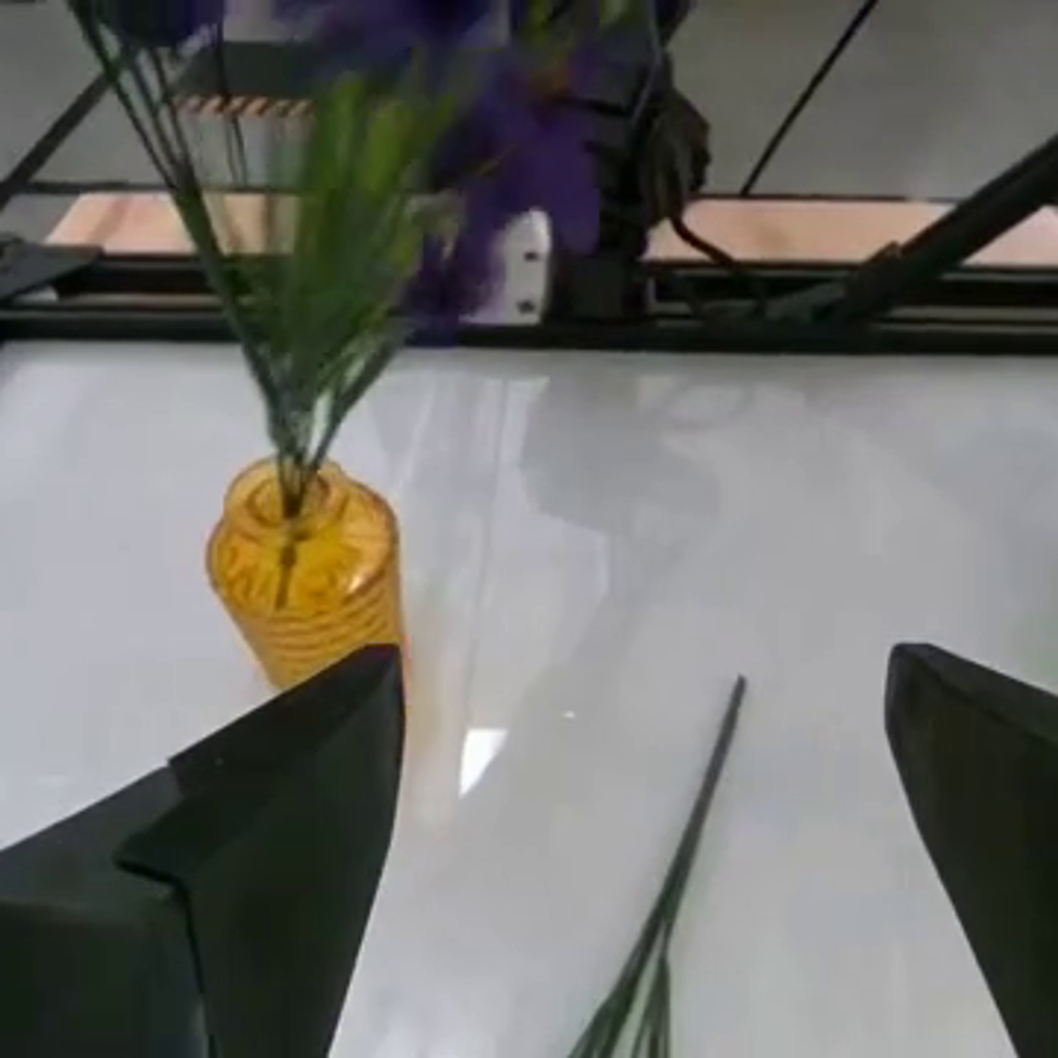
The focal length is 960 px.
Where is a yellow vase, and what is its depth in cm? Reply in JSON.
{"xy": [307, 571], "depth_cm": 34.4}
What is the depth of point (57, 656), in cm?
42.1
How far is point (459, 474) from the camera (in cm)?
49.5
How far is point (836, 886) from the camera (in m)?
0.35
